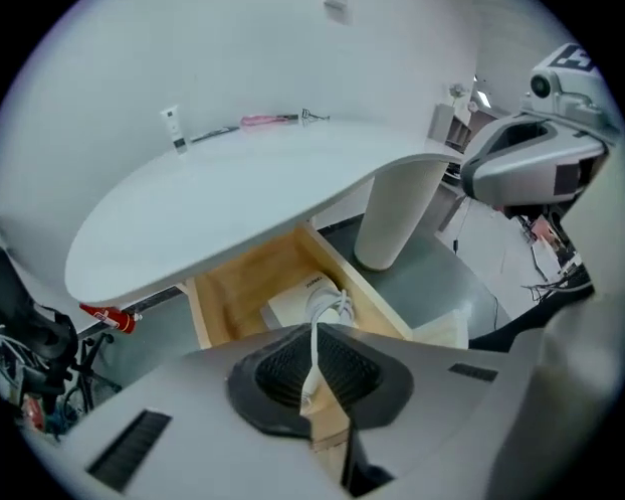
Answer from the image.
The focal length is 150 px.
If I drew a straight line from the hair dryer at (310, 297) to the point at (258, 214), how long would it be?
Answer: about 161 mm
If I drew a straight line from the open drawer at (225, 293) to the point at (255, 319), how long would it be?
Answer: about 82 mm
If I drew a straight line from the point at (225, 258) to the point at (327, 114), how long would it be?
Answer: about 769 mm
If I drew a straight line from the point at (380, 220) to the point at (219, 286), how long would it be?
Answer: about 719 mm
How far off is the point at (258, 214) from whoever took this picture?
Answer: about 79 mm
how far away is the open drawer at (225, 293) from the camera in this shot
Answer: about 271 mm
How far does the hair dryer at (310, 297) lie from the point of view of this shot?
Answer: about 211 mm
